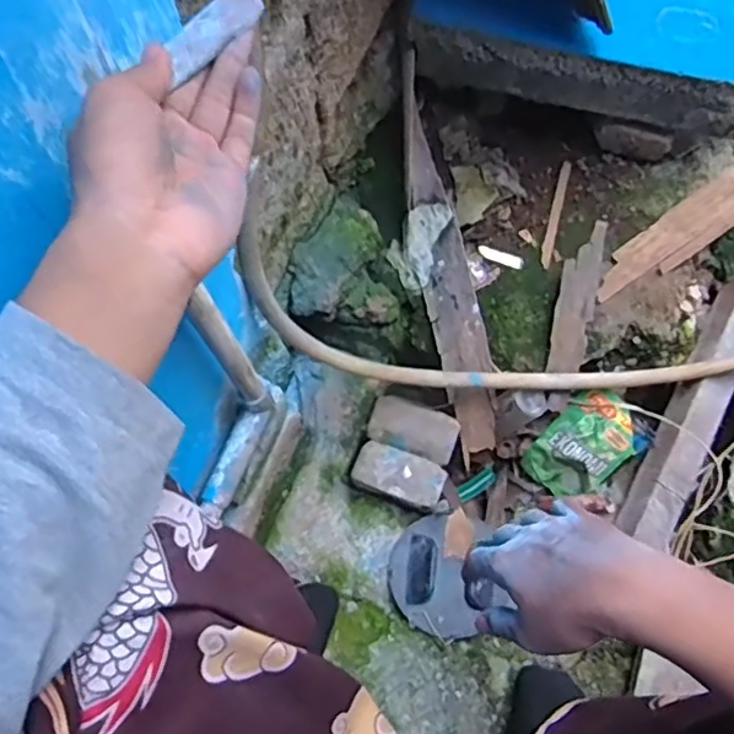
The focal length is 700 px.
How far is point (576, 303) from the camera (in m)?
0.847
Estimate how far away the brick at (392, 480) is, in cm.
82.7
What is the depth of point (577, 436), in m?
0.866
